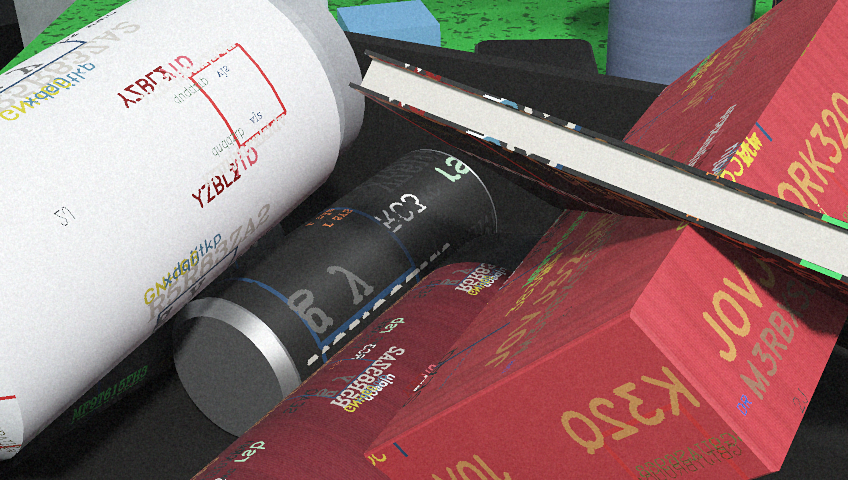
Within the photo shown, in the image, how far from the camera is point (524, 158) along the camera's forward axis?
0.731 feet

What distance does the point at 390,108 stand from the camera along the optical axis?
255 millimetres

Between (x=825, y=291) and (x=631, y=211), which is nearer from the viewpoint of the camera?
(x=825, y=291)

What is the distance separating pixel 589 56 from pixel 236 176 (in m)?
0.405

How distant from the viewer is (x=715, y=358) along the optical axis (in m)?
0.185

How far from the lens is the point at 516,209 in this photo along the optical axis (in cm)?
47.7

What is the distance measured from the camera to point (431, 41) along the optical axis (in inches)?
23.19

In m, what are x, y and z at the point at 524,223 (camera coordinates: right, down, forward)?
(0.044, -0.007, 0.478)

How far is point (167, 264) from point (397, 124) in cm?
23.2

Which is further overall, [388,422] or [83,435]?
[83,435]

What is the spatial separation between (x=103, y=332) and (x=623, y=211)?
12.6 centimetres

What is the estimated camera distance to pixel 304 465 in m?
0.242

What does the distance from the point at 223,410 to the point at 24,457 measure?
2.41 inches

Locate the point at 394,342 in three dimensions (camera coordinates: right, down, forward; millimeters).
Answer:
(-8, 27, 283)

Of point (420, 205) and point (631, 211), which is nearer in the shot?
point (631, 211)

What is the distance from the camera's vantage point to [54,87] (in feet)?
0.883

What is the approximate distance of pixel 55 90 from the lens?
0.268 metres
